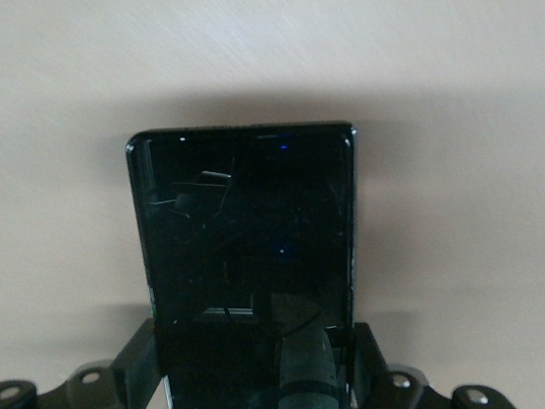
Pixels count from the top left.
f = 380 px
Quick one: depth of the phone at x=245, y=226? (Unit: cm) No need to be exact. Return JSON.
Answer:
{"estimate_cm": 12}
From where this photo was taken, how far away is pixel x=97, y=359? (Unit: cm) No need to be exact. Return JSON.
Answer:
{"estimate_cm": 17}
Which is closer: pixel x=230, y=302, pixel x=107, y=333? Return JSON.
Answer:
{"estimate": "pixel x=230, y=302"}
what depth is pixel x=521, y=32 at
(Unit: cm) No need to be exact. Return JSON.
Answer:
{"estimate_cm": 12}
Checking: how far is pixel x=153, y=105 from my camera right now? (Unit: cm) No need to be exact. Return JSON.
Answer:
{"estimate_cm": 13}
How much distance separates the camera from pixel x=170, y=264? (Unit: cm) No need to be exact. Return JSON.
Answer:
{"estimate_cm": 13}
What is the distance between the camera and pixel x=219, y=108? (Unit: cm) No need to be exact. Return JSON.
Answer:
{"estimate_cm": 13}
Any idea how far the phone at x=245, y=226 is from pixel x=97, y=359? (Unit: cm) No need to be exact. Return JSON.
Answer:
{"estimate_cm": 10}
